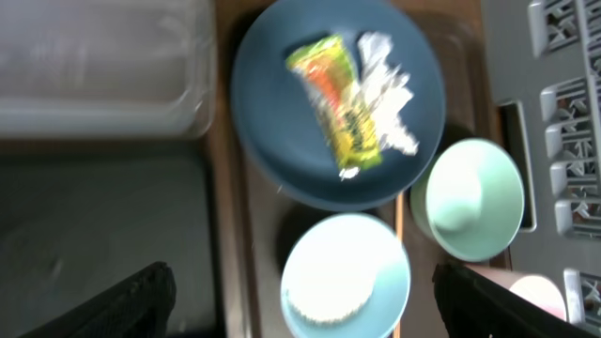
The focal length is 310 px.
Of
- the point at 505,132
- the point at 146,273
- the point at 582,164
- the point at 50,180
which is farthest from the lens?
the point at 505,132

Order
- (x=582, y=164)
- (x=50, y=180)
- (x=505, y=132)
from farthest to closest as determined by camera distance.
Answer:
(x=505, y=132) > (x=582, y=164) > (x=50, y=180)

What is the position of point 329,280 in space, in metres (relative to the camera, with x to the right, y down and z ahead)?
(0.026, 0.110, 0.304)

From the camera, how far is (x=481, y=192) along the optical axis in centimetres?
34.5

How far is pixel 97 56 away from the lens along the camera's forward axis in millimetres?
262

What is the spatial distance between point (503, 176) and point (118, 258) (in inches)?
15.13

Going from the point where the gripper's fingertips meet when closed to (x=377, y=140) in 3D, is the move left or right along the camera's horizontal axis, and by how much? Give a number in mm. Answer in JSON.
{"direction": "right", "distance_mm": 73}

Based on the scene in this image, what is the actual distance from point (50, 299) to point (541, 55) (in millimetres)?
511

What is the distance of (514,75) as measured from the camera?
34.2 cm

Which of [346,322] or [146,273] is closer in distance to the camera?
[146,273]

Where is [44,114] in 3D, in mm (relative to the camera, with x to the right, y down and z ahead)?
(-214, -46, 249)

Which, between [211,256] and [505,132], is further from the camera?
[505,132]

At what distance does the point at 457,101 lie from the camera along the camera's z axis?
356 millimetres

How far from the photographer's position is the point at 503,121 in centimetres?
36.4

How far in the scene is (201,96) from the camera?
0.280 meters

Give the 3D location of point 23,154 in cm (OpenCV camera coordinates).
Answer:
(-22.7, -1.2, 24.5)

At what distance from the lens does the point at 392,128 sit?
0.975 feet

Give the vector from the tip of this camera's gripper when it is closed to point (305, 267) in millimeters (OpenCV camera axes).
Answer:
(3, 59, 194)

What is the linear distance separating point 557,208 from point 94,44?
0.471 meters

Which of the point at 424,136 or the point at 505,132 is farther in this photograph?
the point at 505,132

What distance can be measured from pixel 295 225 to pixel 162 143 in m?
0.144

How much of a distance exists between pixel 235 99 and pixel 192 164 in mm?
77

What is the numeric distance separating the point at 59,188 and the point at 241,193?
14.9 centimetres

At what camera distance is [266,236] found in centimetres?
29.3

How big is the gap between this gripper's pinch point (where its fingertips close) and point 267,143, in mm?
202

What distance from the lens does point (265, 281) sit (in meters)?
0.290

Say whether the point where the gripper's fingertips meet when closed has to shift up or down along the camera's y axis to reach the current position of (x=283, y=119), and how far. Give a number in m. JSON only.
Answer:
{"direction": "up", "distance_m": 0.083}
